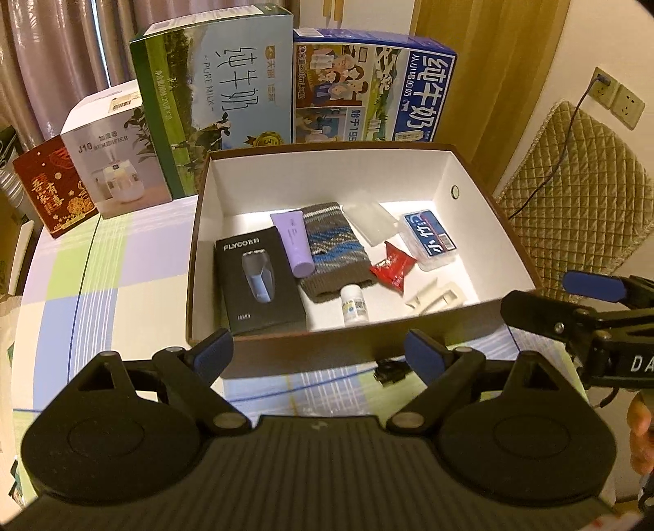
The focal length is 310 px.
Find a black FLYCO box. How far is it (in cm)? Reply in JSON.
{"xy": [255, 277], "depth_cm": 32.8}
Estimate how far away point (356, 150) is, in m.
0.381
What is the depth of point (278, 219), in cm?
40.4
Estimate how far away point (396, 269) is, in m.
0.369
